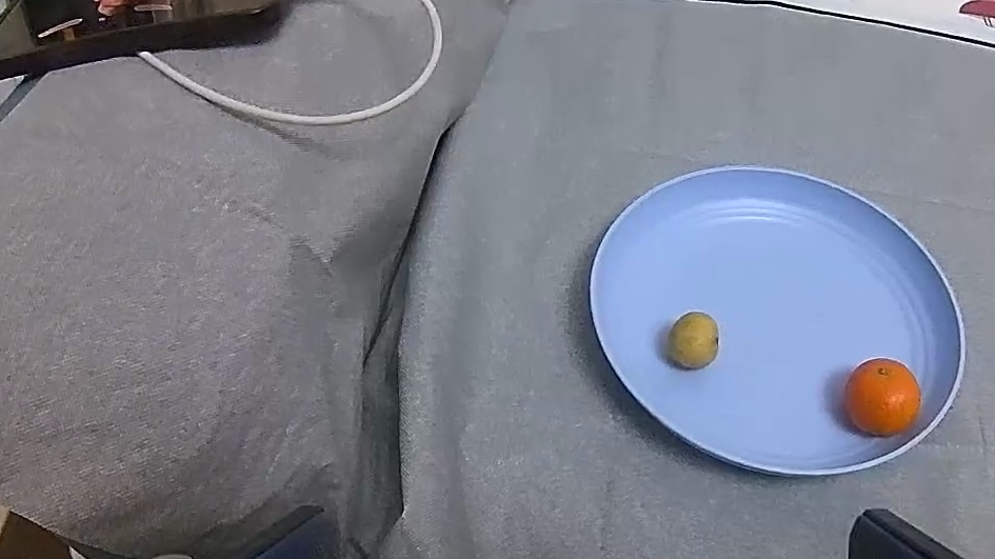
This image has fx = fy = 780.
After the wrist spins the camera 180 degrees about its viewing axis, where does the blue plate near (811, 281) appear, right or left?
Left.
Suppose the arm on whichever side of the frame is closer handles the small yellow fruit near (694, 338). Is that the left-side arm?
No.
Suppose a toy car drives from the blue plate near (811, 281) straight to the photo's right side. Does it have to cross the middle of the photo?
No.
